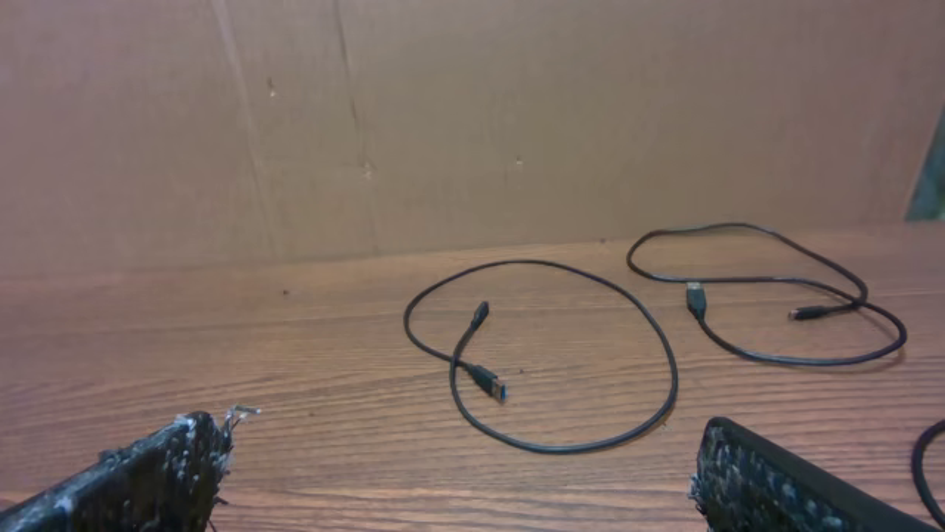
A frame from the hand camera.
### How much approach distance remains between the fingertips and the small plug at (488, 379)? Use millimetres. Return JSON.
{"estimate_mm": 238}

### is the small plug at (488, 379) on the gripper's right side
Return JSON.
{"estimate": true}

